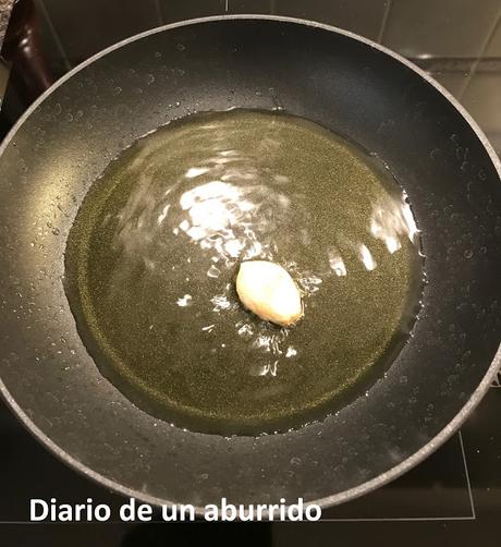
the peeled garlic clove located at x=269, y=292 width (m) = 0.02
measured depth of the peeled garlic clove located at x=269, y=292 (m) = 0.35
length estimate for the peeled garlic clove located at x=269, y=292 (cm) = 3
